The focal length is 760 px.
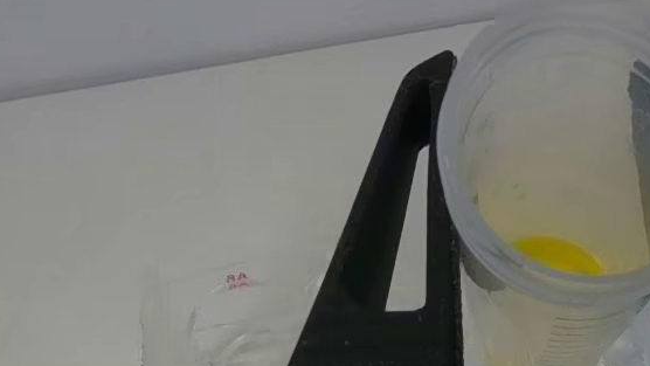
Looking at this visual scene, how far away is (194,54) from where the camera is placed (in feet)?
1.38

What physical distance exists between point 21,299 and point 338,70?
0.18 metres

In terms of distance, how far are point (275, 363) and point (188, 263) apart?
0.06m

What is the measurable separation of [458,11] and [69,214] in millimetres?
225

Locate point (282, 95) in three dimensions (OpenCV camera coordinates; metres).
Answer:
(-0.020, -0.046, 0.405)

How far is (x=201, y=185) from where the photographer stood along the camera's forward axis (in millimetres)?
373

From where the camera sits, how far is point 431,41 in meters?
0.42

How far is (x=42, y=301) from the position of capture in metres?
0.34

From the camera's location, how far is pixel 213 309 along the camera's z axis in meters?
0.33

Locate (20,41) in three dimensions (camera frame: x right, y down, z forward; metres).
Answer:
(-0.144, -0.070, 0.399)

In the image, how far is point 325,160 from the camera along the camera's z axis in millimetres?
374

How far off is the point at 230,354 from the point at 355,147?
0.12 m

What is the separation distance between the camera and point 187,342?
1.058 ft

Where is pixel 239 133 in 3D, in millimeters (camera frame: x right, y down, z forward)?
(-40, -25, 391)

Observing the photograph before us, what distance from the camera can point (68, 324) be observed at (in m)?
0.34

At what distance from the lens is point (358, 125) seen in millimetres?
386
